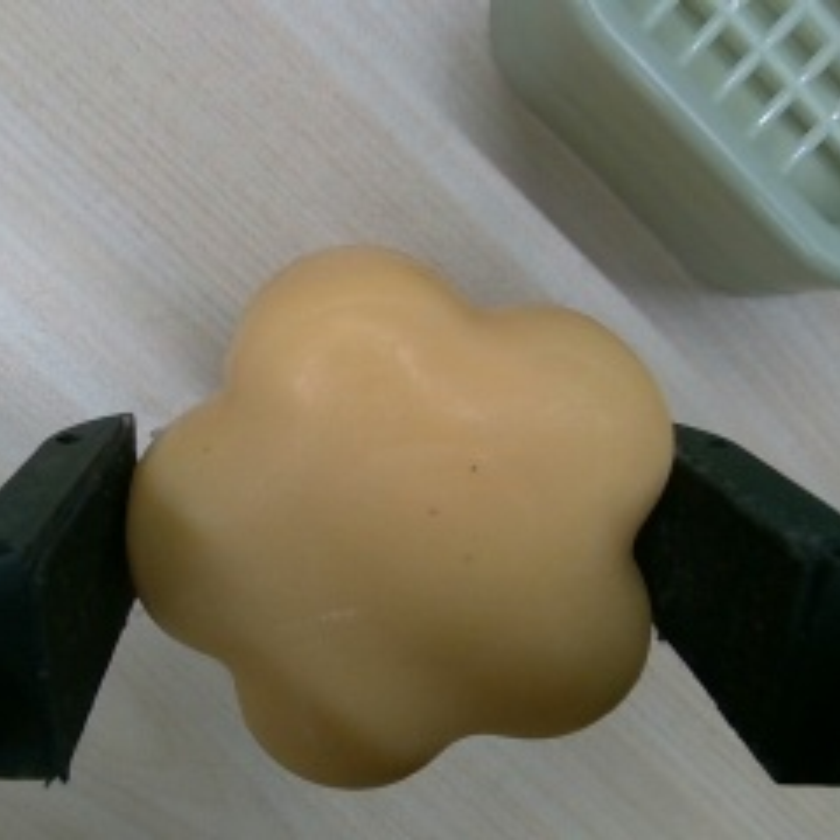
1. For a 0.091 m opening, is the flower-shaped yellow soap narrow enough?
Yes
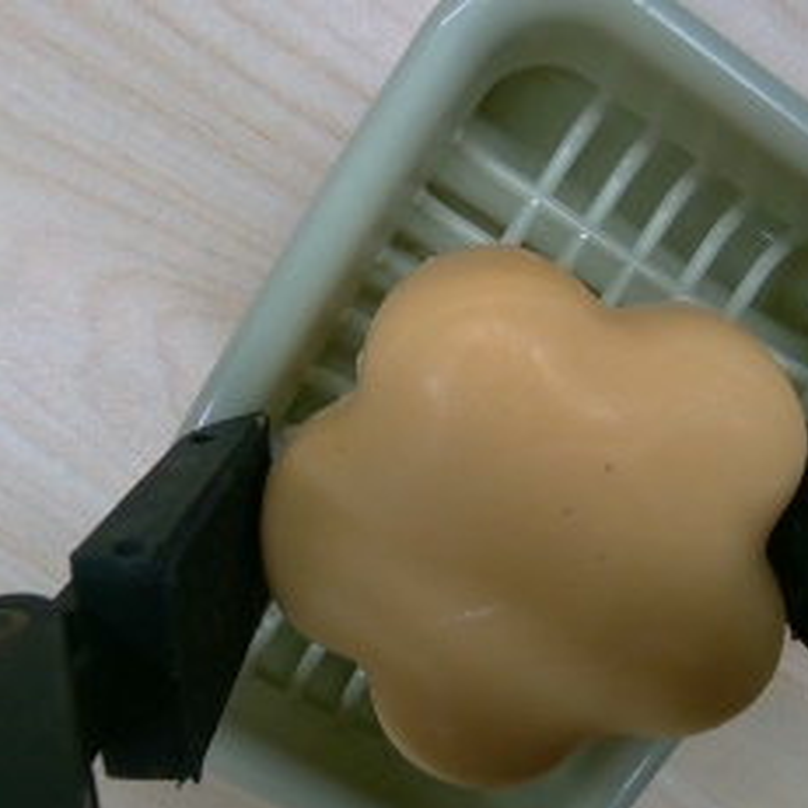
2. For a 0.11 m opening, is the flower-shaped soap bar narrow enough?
Yes
